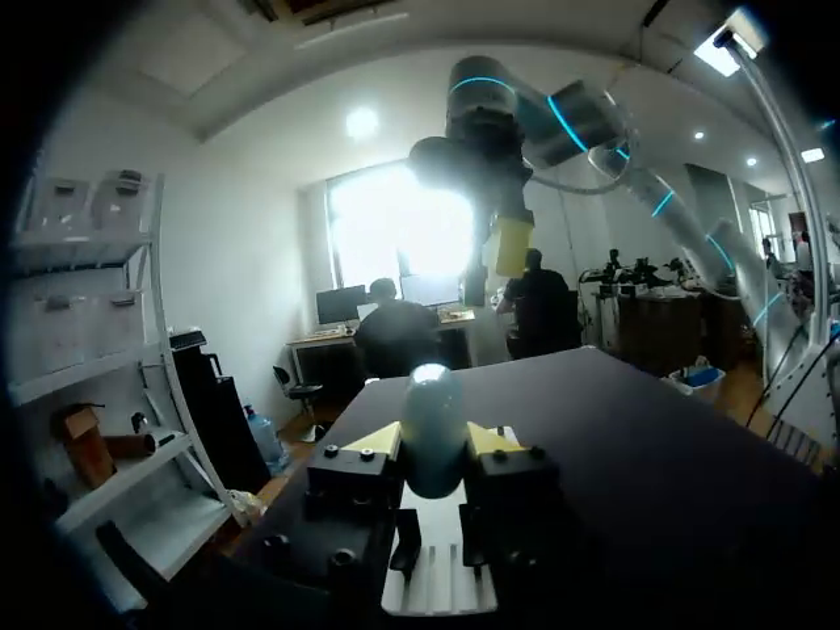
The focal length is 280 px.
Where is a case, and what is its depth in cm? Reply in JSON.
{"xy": [432, 425], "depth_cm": 9.2}
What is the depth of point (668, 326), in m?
1.245
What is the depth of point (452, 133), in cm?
24.1
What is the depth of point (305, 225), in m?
2.849
